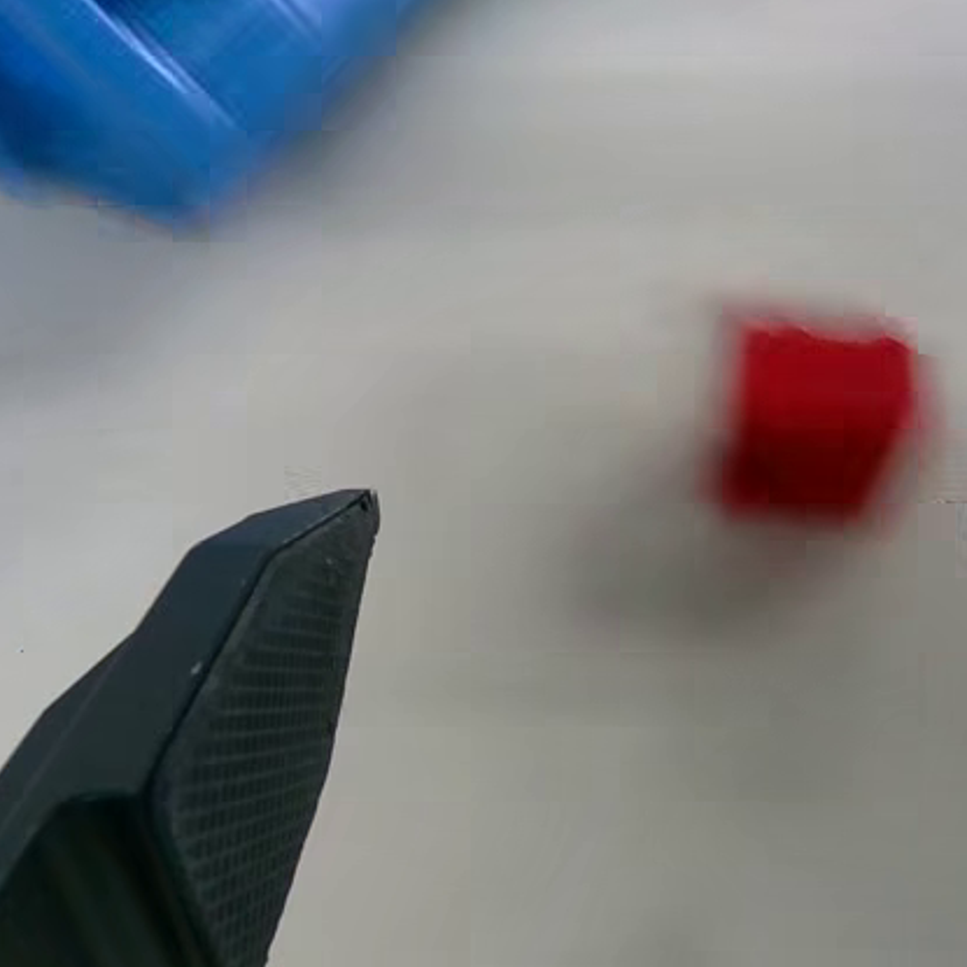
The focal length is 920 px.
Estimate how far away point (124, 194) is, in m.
0.188
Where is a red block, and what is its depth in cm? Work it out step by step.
Position in the image: (819, 401)
Edges: (729, 412), (910, 428)
Apparent span = √((910 − 729)² + (428 − 412)²) = 182 px
True span ≈ 2.8 cm
Depth = focal length × true span ÷ apparent span = 920 × 2.8 ÷ 182 = 14.2 cm
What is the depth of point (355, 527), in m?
0.096
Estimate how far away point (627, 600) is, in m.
0.149
